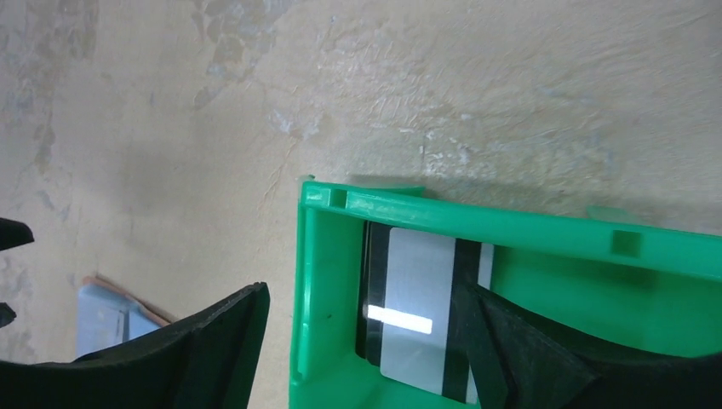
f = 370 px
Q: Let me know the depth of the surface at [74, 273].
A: about 38.9 cm
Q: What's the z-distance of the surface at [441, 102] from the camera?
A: about 19.5 cm
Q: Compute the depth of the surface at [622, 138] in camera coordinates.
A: about 15.9 cm
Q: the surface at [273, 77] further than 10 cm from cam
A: yes
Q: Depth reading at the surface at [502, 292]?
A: about 18.7 cm
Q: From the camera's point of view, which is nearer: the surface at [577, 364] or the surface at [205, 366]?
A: the surface at [577, 364]
